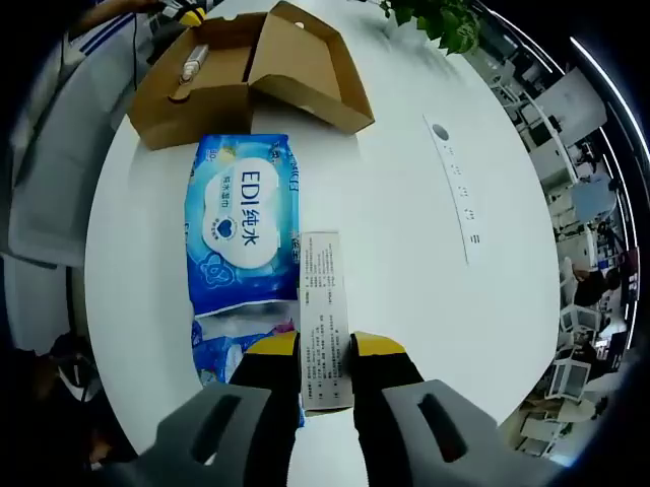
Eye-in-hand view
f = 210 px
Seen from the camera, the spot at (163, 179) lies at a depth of 20.4 cm.
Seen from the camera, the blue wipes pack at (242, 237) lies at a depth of 18.1 cm.
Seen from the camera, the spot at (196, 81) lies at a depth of 24.2 cm.
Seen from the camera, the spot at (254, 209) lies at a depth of 18.8 cm.
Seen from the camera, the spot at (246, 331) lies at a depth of 15.5 cm.
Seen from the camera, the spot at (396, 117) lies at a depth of 31.2 cm.
